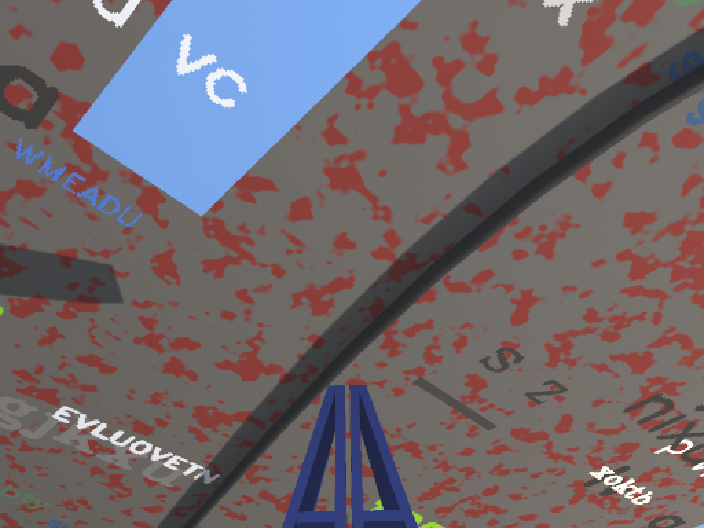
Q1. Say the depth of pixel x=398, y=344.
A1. approximately 6.5 in

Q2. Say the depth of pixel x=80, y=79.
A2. approximately 4.6 in

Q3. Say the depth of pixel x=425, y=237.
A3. approximately 5.5 in

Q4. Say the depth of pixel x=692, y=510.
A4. approximately 8.7 in

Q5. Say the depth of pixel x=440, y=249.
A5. approximately 5.6 in

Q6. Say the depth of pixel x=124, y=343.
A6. approximately 6.4 in

